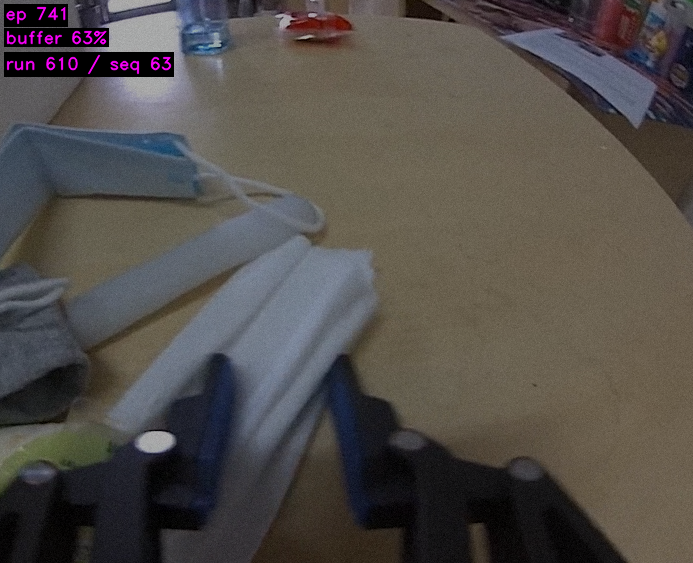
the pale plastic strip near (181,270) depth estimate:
132 mm
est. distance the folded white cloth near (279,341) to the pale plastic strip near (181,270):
47 mm
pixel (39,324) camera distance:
98 mm
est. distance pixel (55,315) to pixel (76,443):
45 mm
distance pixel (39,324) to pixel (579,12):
1012 mm
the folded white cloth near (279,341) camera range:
116 mm
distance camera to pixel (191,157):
148 mm
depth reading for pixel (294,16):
304 mm
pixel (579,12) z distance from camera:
622 mm
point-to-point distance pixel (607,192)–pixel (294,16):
295 mm
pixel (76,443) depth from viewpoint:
81 mm
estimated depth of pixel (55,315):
103 mm
